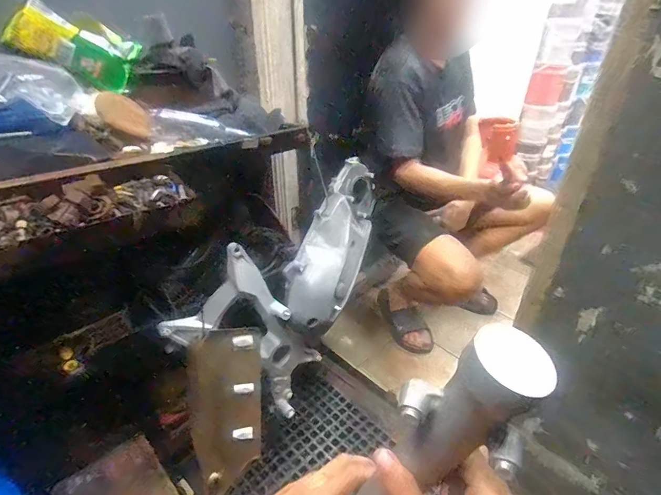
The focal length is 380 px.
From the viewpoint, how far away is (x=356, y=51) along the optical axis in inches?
39.92

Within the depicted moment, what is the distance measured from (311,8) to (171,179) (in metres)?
0.606

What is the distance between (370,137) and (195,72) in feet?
1.615

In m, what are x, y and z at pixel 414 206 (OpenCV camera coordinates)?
(0.248, -0.120, 1.126)

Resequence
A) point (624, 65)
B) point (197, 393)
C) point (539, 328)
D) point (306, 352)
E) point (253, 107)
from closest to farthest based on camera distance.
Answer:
1. point (624, 65)
2. point (539, 328)
3. point (197, 393)
4. point (253, 107)
5. point (306, 352)

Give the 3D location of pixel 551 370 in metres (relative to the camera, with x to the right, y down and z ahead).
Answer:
(0.116, 0.065, 0.201)

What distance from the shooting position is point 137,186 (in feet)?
1.870

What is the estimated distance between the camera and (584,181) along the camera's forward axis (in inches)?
20.82

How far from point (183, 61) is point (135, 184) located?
1.117ft

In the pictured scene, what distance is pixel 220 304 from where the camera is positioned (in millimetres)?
763

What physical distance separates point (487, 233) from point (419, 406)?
1126mm

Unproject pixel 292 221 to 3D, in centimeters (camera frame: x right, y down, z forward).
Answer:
(-11.5, -7.9, 116.7)

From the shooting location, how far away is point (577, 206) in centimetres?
54.5

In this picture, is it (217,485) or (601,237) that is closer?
(601,237)

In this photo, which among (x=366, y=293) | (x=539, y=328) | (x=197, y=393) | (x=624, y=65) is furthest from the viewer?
(x=366, y=293)

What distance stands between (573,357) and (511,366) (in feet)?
1.746

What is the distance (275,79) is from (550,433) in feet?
3.199

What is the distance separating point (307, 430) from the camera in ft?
3.168

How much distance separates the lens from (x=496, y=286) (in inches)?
59.33

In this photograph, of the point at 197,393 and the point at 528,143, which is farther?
the point at 528,143

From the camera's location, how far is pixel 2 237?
1.449 ft

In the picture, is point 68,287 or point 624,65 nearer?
point 624,65

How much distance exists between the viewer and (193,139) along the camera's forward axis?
0.670m
